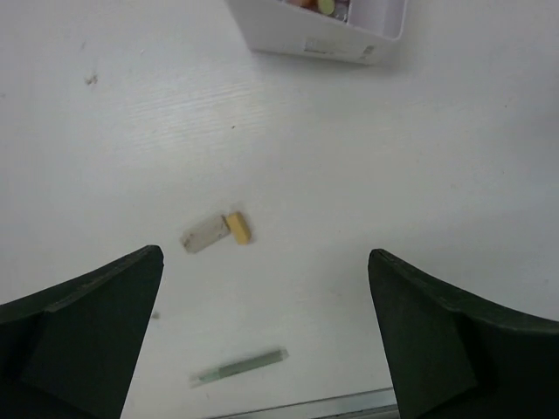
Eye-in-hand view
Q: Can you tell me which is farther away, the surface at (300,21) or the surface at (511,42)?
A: the surface at (511,42)
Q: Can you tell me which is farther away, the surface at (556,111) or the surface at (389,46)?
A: the surface at (556,111)
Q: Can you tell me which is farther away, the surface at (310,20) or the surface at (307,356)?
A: the surface at (307,356)
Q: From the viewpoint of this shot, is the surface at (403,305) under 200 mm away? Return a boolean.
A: true
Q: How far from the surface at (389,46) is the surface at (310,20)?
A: 80 mm
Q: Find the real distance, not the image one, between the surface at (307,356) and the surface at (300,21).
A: 342 mm
